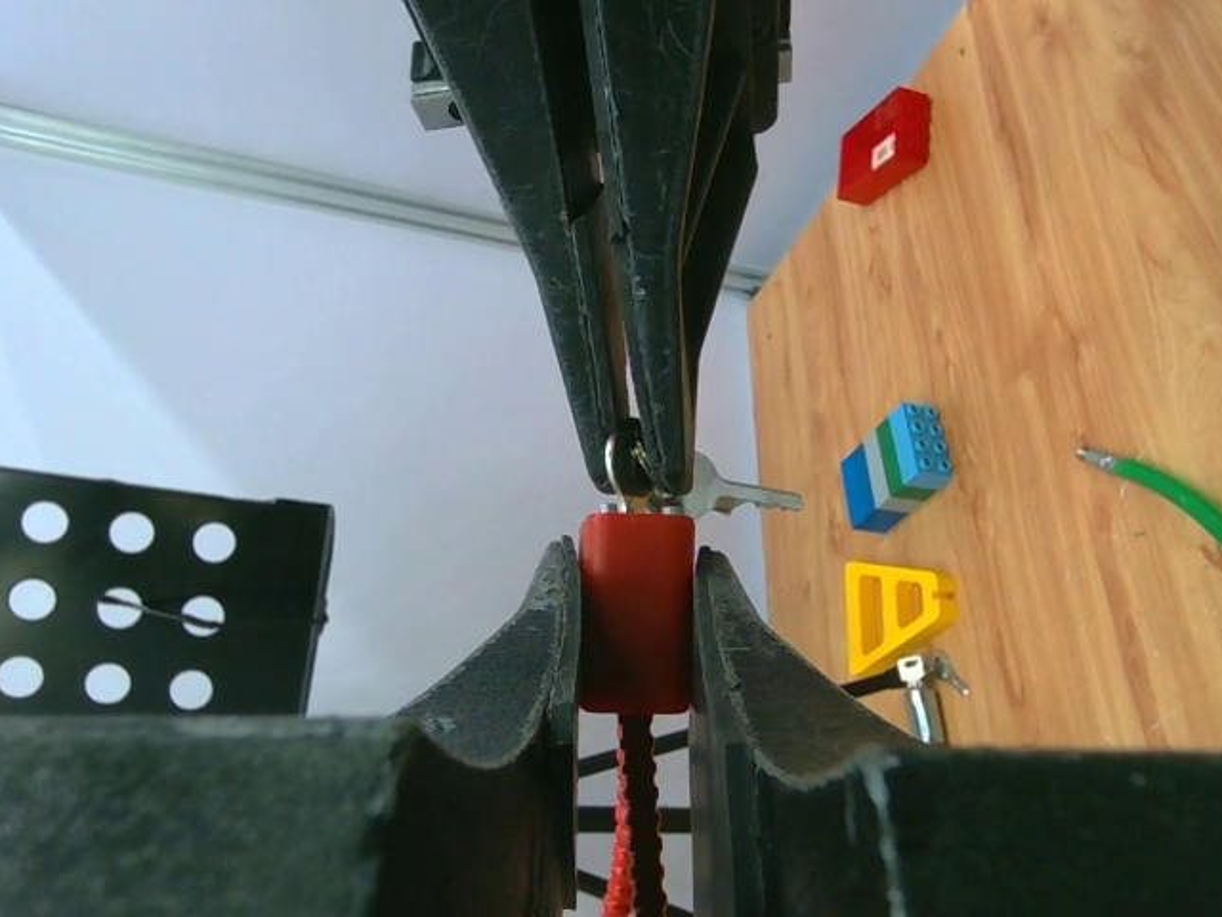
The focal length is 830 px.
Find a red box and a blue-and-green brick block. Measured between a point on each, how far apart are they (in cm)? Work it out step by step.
Red box: at (890, 138), depth: about 71.8 cm
Blue-and-green brick block: at (900, 463), depth: about 62.5 cm
Offset in the image plane: about 28.5 cm
Depth offset = 71.8 - 62.5 = 9.3 cm
Total distance = sqrt(offset in the image plane^2 + depth offset^2) = sqrt(28.5^2 + 9.3^2) = 30.0 cm
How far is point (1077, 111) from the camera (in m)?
0.537
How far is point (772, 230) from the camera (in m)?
1.000
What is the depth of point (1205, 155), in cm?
44.0
